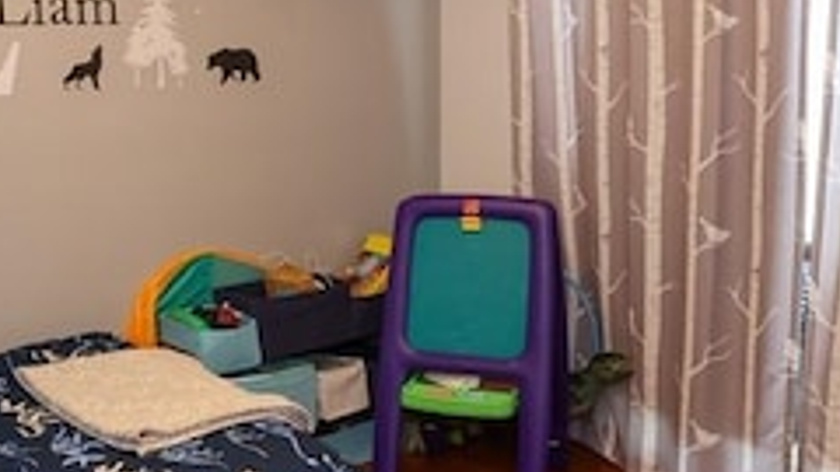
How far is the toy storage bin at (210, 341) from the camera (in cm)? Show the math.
Edges: (160, 336), (262, 350)
Physical span ~ 33.6 cm
Apparent span = sqrt((262 - 160)**2 + (350 - 336)**2) = 103 px
Focal length ~ 960 px
Depth = focal length * physical span / apparent span = 960 * 33.6 / 103 = 313.2 cm
